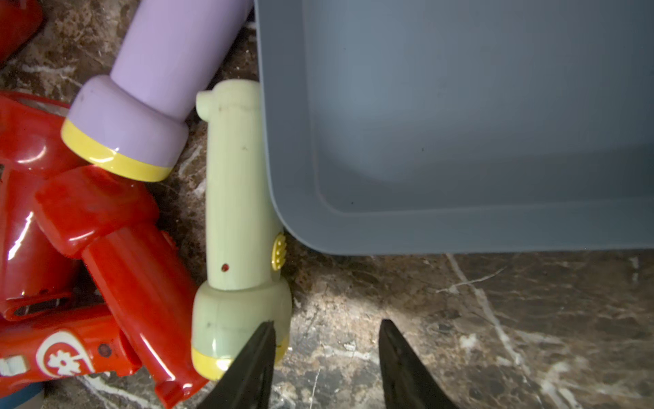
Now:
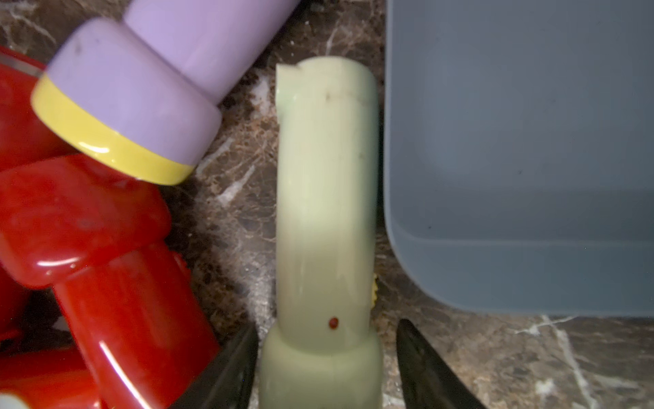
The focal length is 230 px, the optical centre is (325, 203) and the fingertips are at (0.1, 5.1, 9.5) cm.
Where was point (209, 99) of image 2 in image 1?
[173, 120]
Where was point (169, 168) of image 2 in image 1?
[149, 170]
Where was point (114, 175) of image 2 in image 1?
[114, 177]
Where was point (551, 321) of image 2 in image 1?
[468, 280]
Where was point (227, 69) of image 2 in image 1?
[180, 98]
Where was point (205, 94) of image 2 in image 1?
[169, 117]
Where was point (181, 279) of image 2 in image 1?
[169, 251]
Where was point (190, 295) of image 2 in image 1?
[177, 264]
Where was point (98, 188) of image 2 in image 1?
[98, 185]
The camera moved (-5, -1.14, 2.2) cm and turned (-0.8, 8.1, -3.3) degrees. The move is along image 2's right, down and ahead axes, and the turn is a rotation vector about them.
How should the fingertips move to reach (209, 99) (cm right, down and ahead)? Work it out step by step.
In image 1: (173, 120)
Lens distortion: small
With the camera's turn undone = (173, 120) rotated by (0.8, -8.1, 3.3) degrees = (126, 96)
Disparity in x = 126 - 209 = -83 px
Pixels from centre = 126 - 325 = -199 px
Depth = (focal length * move right - pixels from centre * move ahead) / disparity = (230 * (-5) - (-199) * 2.2) / (-83) = (-1150 - (-437.8)) / (-83) = -712.2 / (-83) = 8.6 cm
Right of the camera ≈ -4.3 cm
Down from the camera ≈ -3.6 cm
From the fingertips = (right, down, depth) - fingertips = (-4.3, -3.6, 8.6) - (0.1, 5.1, 9.5) = (-4.4, -8.7, -0.9) cm
Is that point where the fingertips would close? no
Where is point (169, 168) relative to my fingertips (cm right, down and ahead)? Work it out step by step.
In image 1: (149, 170)
Lens distortion: small
With the camera's turn undone = (149, 170) rotated by (0.8, -8.1, 3.3) degrees = (93, 150)
Disparity in x = 93 - 169 = -76 px
Pixels from centre = 93 - 325 = -232 px
Depth = (focal length * move right - pixels from centre * move ahead) / disparity = (230 * (-5) - (-232) * 2.2) / (-76) = (-1150 - (-510.4)) / (-76) = -639.6 / (-76) = 8.4 cm
Right of the camera = (x - centre x) * depth / focal length = (169 - 325) * 8.4 / 230 = -5.7 cm
Down from the camera = (y - centre y) * depth / focal length = (168 - 203) * 8.4 / 230 = -1.3 cm
From the fingertips = (right, down, depth) - fingertips = (-5.7, -1.3, 8.4) - (0.1, 5.1, 9.5) = (-5.8, -6.4, -1.1) cm
Is that point where the fingertips would close? no
